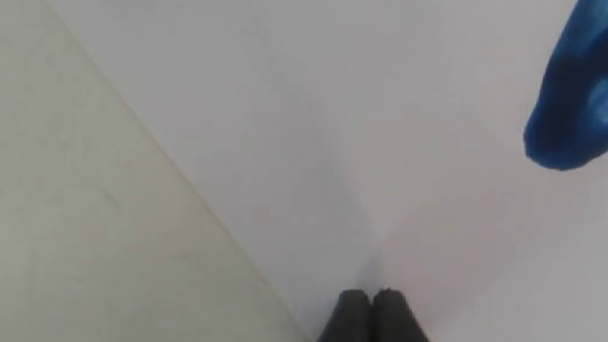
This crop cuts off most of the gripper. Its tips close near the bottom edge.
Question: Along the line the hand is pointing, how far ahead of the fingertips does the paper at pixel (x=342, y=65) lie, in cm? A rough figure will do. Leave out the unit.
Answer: 2

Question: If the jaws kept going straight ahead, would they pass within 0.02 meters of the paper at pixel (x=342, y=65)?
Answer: no

